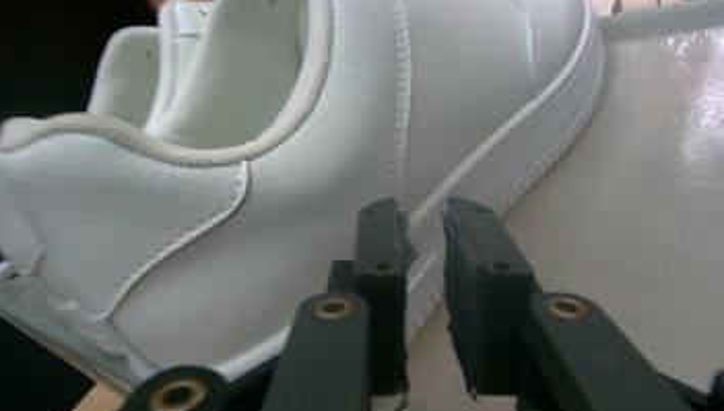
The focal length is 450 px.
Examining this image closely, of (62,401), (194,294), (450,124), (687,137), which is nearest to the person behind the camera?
(194,294)

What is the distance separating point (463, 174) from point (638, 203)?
0.214 ft

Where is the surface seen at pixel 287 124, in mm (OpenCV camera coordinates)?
(-20, -22, 121)

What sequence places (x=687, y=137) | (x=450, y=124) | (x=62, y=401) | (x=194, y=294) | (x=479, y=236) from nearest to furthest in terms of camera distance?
(x=479, y=236)
(x=194, y=294)
(x=450, y=124)
(x=687, y=137)
(x=62, y=401)

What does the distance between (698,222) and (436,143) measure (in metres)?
0.088

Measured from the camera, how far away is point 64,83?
3.567 feet

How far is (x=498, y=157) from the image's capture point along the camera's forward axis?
0.517 feet

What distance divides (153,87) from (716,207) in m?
0.237

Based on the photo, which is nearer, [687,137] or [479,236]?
[479,236]

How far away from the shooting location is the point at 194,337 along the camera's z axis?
0.110m

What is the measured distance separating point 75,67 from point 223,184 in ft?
4.017

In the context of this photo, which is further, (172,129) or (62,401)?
(62,401)

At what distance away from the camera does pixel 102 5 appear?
1.135m

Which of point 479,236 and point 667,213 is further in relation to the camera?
point 667,213

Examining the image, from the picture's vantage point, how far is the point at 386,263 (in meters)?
0.080

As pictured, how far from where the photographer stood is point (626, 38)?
0.734ft

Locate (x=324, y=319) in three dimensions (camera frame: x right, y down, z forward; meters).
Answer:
(-0.006, 0.018, 0.071)

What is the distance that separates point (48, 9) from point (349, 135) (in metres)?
1.223

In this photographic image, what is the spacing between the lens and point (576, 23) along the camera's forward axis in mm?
189

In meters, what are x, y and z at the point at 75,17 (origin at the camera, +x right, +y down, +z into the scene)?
(-0.672, -0.442, 1.087)

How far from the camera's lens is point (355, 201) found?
0.108 metres

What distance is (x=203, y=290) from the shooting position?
11.6cm

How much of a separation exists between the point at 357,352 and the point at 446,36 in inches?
4.44
